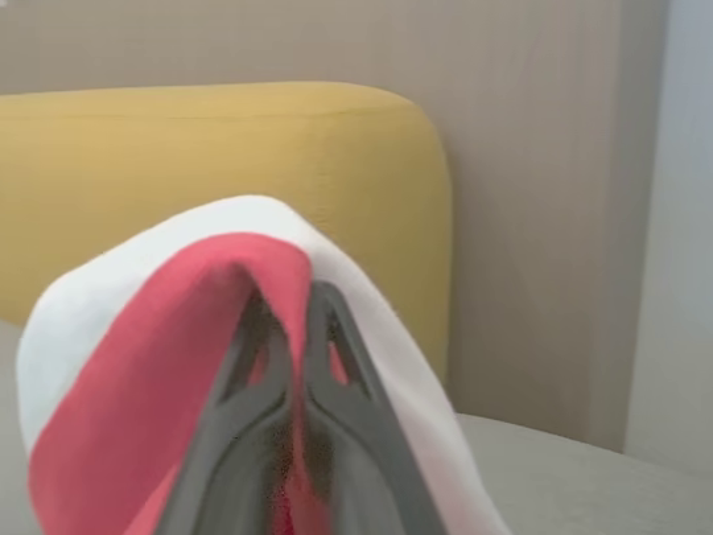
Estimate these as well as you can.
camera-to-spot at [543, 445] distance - 58.4 cm
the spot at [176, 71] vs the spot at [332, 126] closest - the spot at [332, 126]
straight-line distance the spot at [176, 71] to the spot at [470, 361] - 71.5 cm
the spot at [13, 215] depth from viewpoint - 95.6 cm
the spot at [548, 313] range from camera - 83.9 cm
